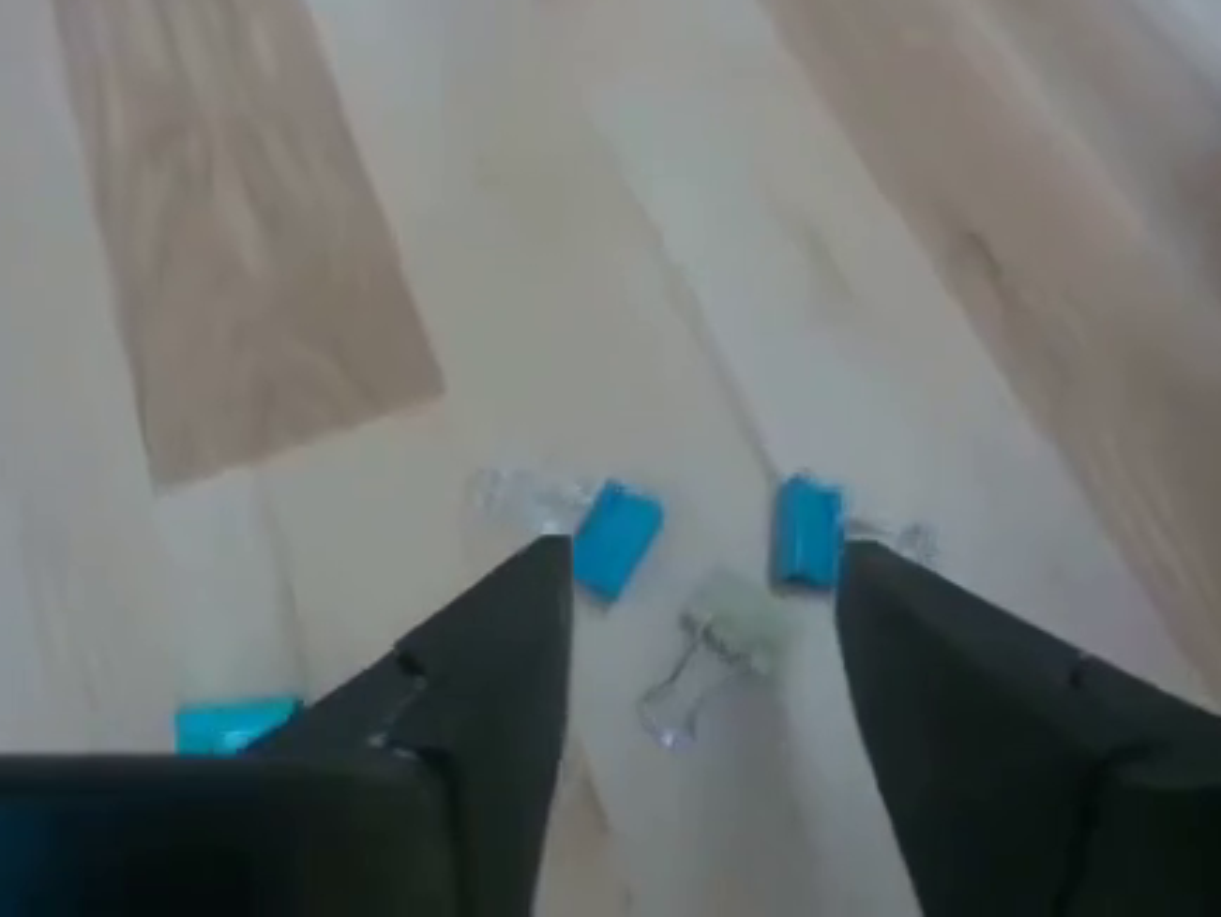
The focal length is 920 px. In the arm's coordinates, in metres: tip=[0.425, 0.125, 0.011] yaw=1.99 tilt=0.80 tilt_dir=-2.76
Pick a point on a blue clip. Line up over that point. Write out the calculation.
Blue clip: pixel (623, 524)
Where the gripper would land: (685, 619)
Offset right in the image ≈ -0.010 m
Offset up in the image ≈ 0.013 m
Image right, in the arm's axes = (cos(yaw), sin(yaw)) = (cos(1.99), sin(1.99)) = (-0.407, 0.913)
Image up, in the arm's axes = (-sin(yaw), cos(yaw)) = (-0.913, -0.407)
Move = offset right × image right + offset up × image up = -0.010 × (-0.407, 0.913) + 0.013 × (-0.913, -0.407) = (-0.008, -0.014) m
Target = tip + move = (0.425, 0.125) + (-0.008, -0.014) = (0.417, 0.111) m
Length of the move = √((-0.008)² + (-0.014)²) = 0.016 m
Lined up to begin with (within 0.02 m)? 0.016 < 0.02, so yes
